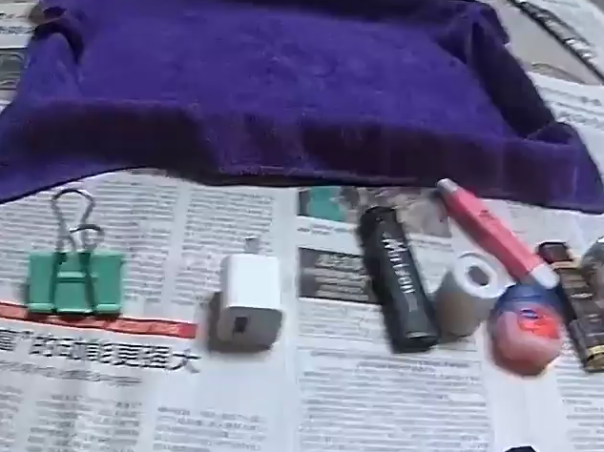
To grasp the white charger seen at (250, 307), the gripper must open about 25 mm.
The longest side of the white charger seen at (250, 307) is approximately 43 mm.
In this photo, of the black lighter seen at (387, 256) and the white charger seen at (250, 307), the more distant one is the black lighter.
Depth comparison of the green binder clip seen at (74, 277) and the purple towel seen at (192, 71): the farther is the purple towel.
